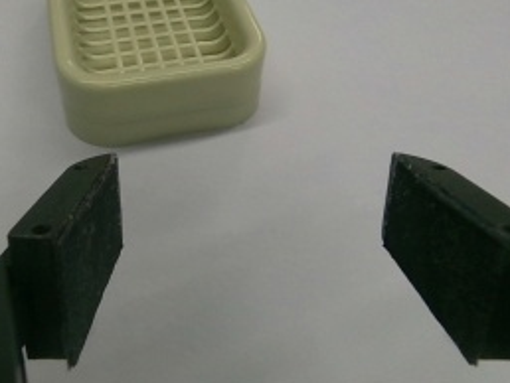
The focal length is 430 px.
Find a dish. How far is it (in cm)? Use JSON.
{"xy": [155, 30], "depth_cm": 20.4}
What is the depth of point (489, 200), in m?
0.078
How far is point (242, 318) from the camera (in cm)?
14.0
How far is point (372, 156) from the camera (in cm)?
18.3
